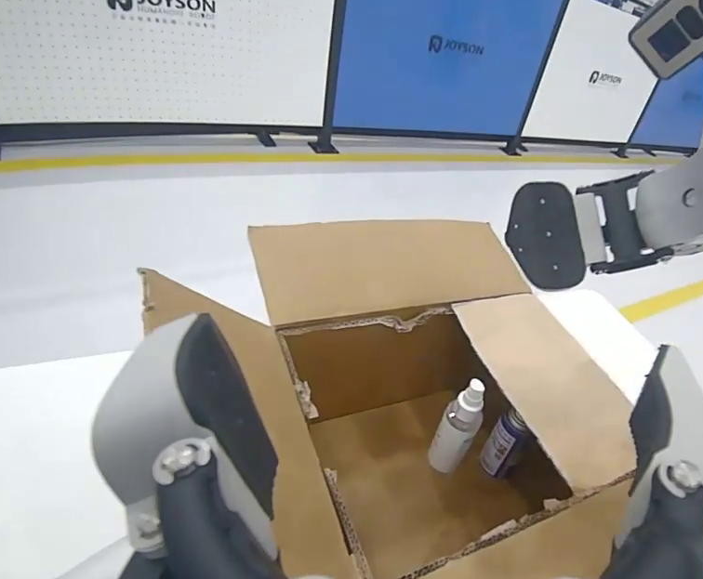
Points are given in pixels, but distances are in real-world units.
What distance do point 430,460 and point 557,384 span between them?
166 millimetres

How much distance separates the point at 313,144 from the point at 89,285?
1.459 m

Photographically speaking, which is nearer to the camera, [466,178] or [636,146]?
[466,178]

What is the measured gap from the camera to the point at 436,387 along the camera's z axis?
21.74 inches

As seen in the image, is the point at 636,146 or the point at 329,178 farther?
the point at 636,146

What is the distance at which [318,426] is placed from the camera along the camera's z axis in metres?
0.504

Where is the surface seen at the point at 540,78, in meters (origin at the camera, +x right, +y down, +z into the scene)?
(1.182, -1.344, 2.719)

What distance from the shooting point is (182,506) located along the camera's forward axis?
7.6 centimetres

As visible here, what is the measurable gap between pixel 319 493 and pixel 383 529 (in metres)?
0.174

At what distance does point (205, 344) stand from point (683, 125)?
449.0cm

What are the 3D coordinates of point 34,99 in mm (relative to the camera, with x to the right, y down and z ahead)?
(-1236, -740, 1973)

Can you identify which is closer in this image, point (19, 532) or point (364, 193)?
point (19, 532)

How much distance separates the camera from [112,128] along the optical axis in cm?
216.2

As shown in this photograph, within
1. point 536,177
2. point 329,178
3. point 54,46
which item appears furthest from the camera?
point 536,177

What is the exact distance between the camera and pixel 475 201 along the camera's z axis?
2.404 metres

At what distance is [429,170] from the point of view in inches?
102.26

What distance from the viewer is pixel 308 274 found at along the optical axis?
0.447m

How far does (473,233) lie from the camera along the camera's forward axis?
54.7 centimetres

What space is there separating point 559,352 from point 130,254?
157.6 cm

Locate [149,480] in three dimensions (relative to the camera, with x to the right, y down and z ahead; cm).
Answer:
(-3.8, 3.6, 8.6)

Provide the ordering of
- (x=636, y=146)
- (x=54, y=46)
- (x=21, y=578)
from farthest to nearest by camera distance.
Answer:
(x=636, y=146) → (x=54, y=46) → (x=21, y=578)

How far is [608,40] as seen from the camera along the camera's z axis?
8.739 ft

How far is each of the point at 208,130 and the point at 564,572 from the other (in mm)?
2403
